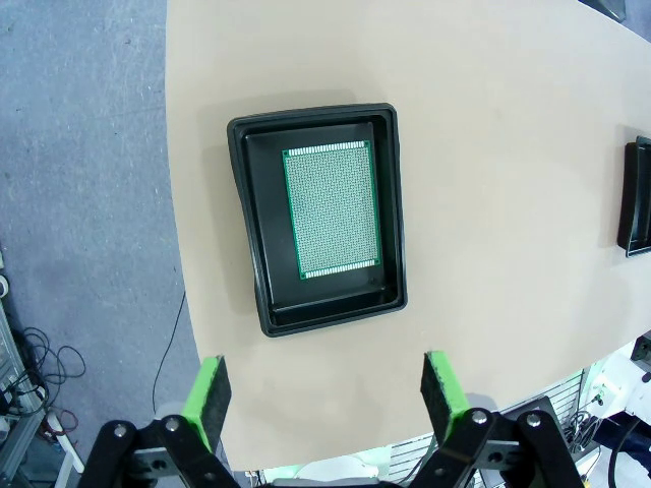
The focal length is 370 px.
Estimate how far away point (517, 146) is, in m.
0.36
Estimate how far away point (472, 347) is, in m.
0.42
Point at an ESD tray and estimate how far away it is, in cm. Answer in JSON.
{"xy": [262, 234], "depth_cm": 32.0}
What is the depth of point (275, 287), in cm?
33.6
